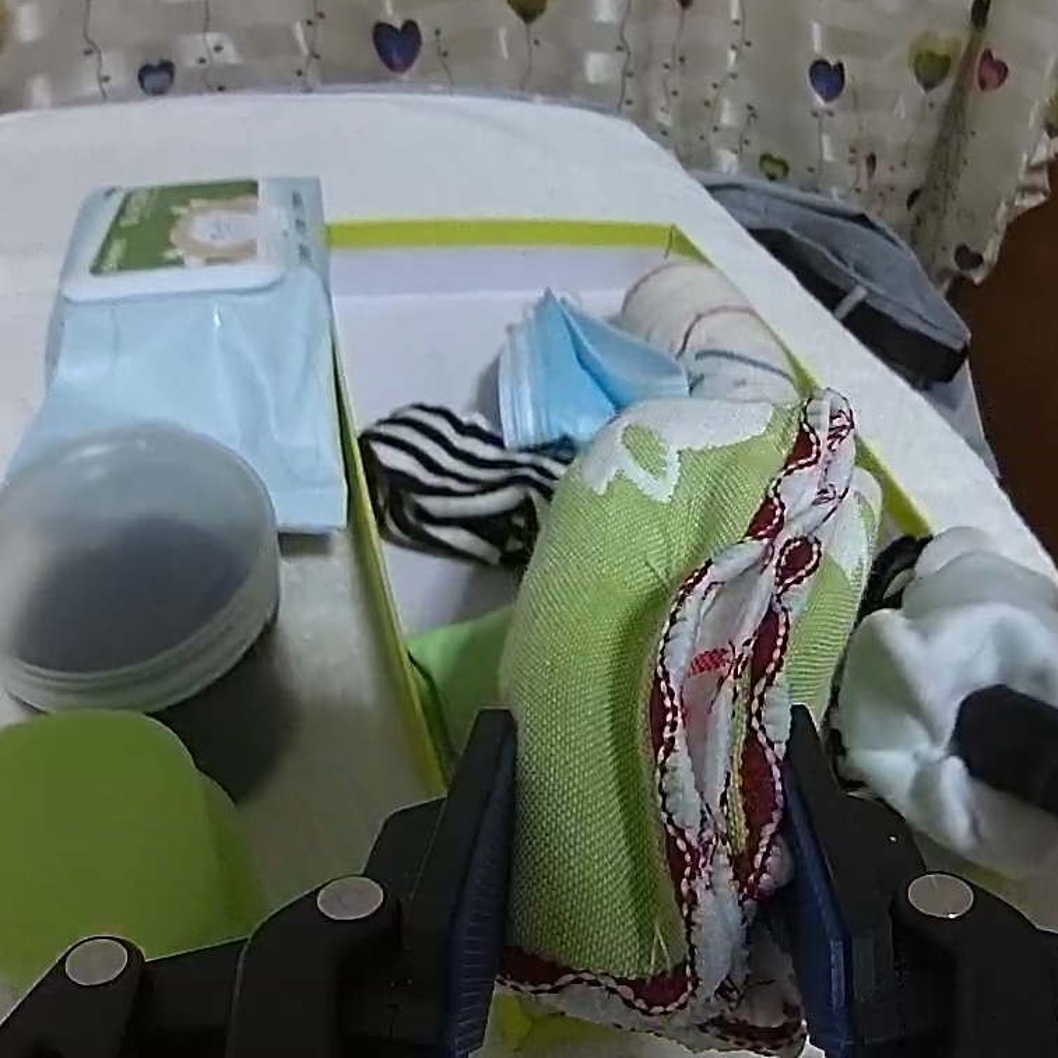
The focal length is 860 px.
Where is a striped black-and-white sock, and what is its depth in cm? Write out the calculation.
Position in the image: (450, 477)
Edge pixels: (434, 554), (474, 417)
Size in pixels = √((474 - 434)² + (554 - 417)²) = 143 px
Real size ≈ 4.0 cm
Distance = focal length · real size / size in pixels = 860 · 4.0 / 143 = 24.1 cm
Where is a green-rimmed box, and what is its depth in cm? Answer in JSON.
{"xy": [499, 235], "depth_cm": 32.8}
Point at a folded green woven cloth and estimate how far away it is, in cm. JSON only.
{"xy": [639, 624], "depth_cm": 11.5}
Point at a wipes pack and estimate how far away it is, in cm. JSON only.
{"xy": [206, 344], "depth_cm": 19.3}
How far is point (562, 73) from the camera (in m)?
0.729
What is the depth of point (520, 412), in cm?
23.6
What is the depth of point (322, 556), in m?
0.226
